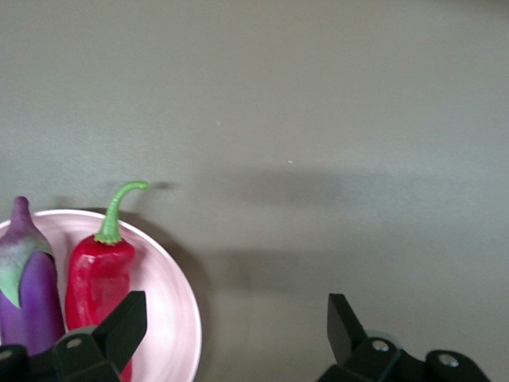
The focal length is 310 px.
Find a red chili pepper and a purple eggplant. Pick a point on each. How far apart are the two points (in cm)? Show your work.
Red chili pepper: at (95, 279), depth ≈ 21.5 cm
Purple eggplant: at (32, 299), depth ≈ 20.5 cm
Difference across the image ≈ 3.9 cm
Depth difference = 21.5 - 20.5 = 1.0 cm
Total distance = sqrt(difference across the image^2 + depth difference^2) = sqrt(3.9^2 + 1.0^2) = 4.0 cm
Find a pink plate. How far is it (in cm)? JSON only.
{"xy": [172, 294], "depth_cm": 25.5}
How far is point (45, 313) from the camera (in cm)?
21.0
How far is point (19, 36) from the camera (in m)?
0.24
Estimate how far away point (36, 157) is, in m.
0.25
